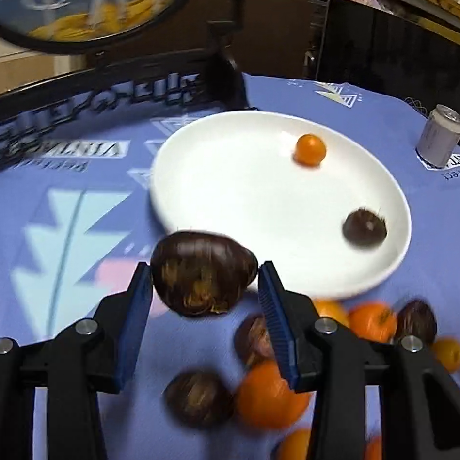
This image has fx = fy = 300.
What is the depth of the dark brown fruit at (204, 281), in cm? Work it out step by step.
Real size ≈ 3.4 cm
Opposite edges: (204, 231), (204, 317)
Apparent size = 317 - 231 = 86 px
Distance = focal length * real size / apparent size = 300 * 3.4 / 86 = 11.9 cm
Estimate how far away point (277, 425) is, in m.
0.123
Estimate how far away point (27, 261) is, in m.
0.214
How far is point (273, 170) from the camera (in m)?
0.321
